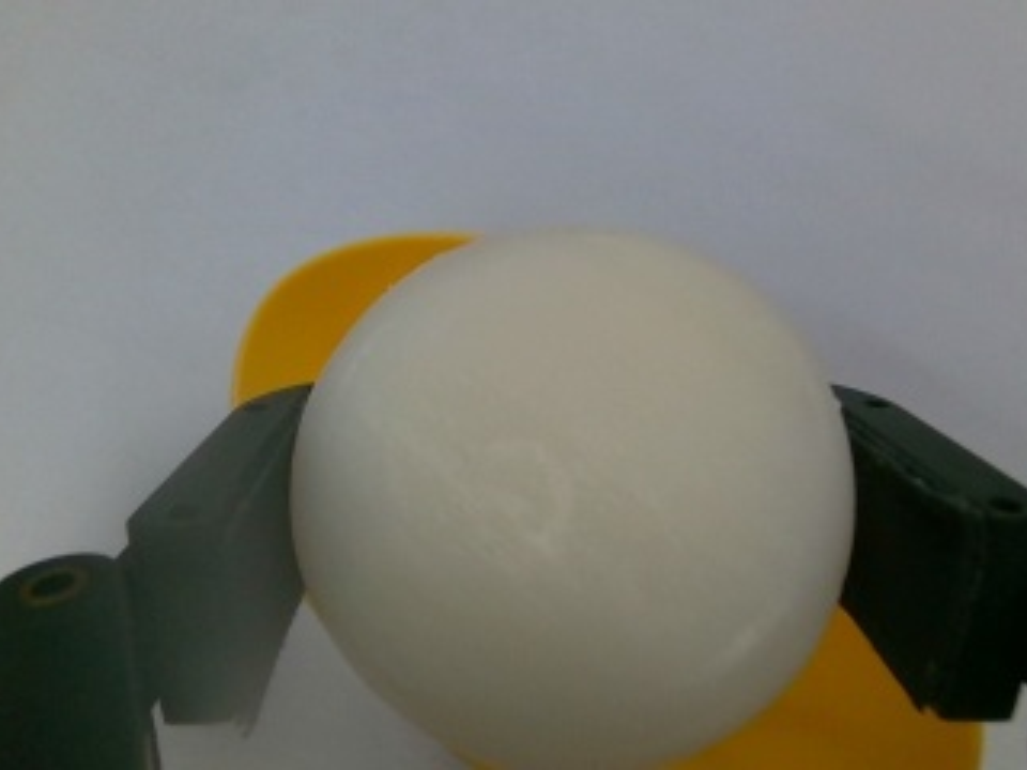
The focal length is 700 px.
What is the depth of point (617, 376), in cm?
7.2
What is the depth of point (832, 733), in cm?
10.3
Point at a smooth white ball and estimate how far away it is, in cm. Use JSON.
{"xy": [576, 466], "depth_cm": 6.9}
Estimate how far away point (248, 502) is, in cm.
7.2
